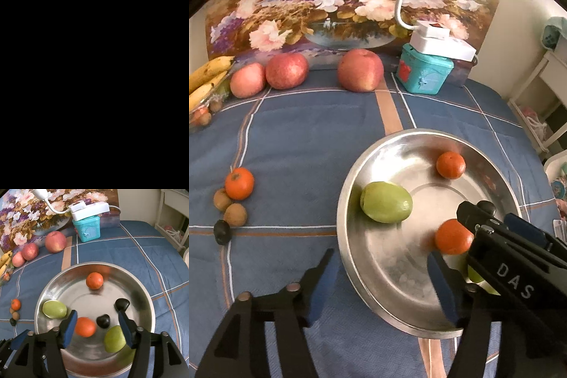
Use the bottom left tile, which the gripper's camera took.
Question: How far away from the viewer does the bowl at pixel (x=51, y=284) sit, in centimetres? Round it. Format: JSON
Answer: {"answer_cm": 18}

Question: Distance of point (x=147, y=313) relative to point (x=138, y=289), in centimetres? Round it. Format: JSON
Answer: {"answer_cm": 5}

Question: Based on this photo, what's the distance between the dark fruit at pixel (x=103, y=320) and the bowl at pixel (x=51, y=284), in centimetres? Round it. Format: JSON
Answer: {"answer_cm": 13}

Question: Camera-to-point (x=125, y=232) range, in centimetres? Round it. Format: JSON
Answer: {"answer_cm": 29}

Question: please estimate depth for the dark fruit at pixel (x=103, y=320)
Report lengths in centimetres. Round it. Format: JSON
Answer: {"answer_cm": 14}

Question: Please report the distance between the lens and point (x=138, y=289). Report lengths in centimetres. Round it. Format: JSON
Answer: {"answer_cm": 16}

Question: Depth reading at point (x=54, y=238), in centimetres? Round it. Format: JSON
Answer: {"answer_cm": 24}

Question: Estimate the camera's range to point (x=147, y=313). Report lengths in centimetres. Round it. Format: JSON
Answer: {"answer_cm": 13}

